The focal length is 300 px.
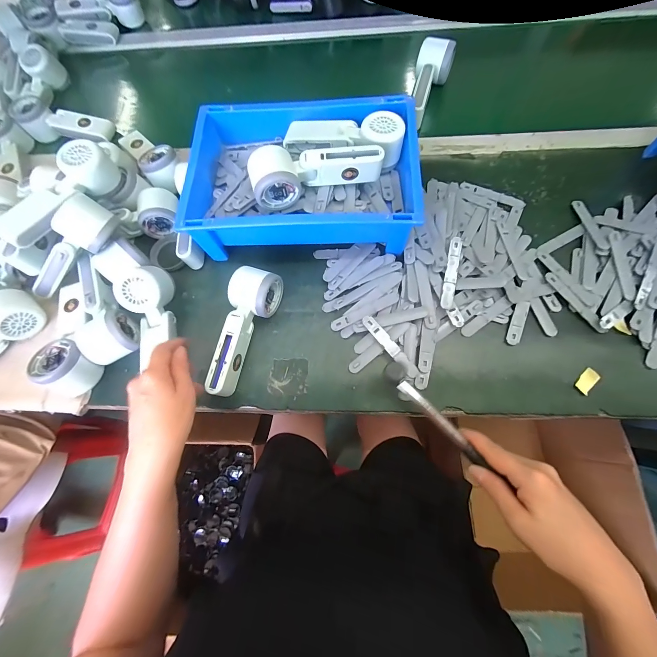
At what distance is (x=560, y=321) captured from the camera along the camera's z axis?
38.1 cm

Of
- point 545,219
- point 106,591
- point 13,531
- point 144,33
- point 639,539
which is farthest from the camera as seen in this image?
point 144,33

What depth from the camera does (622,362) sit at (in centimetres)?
36.2

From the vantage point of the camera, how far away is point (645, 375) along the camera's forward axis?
13.93 inches

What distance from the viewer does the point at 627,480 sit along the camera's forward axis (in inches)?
20.03

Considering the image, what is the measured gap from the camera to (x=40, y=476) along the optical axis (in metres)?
0.663

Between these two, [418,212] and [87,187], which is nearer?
[418,212]

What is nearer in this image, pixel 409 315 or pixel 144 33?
pixel 409 315

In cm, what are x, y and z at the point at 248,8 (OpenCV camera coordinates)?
(-17.7, -70.4, 66.1)

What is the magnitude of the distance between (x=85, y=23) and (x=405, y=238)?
0.831m

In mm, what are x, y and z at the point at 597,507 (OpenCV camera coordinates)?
(510, 339, 570)

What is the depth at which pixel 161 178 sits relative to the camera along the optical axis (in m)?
0.466

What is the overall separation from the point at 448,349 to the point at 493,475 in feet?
0.496

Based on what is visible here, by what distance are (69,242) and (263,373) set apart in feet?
1.017

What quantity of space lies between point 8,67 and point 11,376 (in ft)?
2.053

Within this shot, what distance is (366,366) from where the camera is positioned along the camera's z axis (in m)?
0.382

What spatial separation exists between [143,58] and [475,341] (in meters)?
0.939

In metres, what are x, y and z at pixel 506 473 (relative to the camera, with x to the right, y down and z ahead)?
(0.163, 0.132, 0.275)

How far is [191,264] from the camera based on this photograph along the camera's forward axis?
1.449ft

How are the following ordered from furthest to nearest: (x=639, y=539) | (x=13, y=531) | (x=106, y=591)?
1. (x=13, y=531)
2. (x=639, y=539)
3. (x=106, y=591)

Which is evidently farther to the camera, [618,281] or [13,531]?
[13,531]

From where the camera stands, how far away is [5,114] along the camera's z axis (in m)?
0.536

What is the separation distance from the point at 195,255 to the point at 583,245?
542 mm
